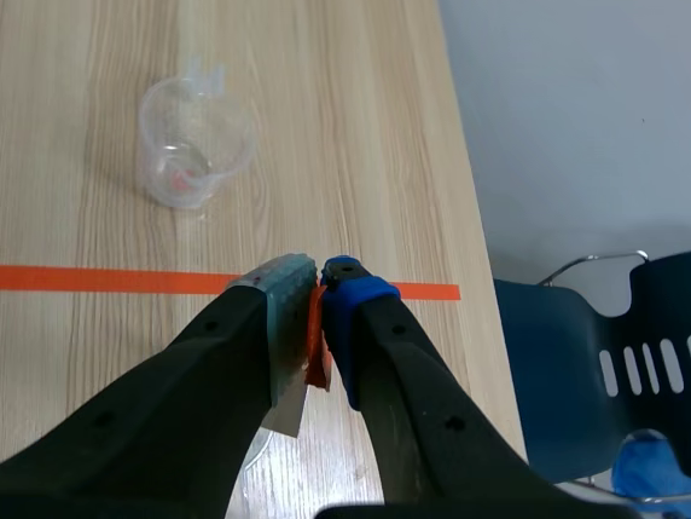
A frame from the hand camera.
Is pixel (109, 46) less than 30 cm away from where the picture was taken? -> Nope.
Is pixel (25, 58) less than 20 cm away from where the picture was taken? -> Nope.
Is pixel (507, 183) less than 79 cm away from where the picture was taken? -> Nope.
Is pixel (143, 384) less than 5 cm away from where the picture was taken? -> Nope.
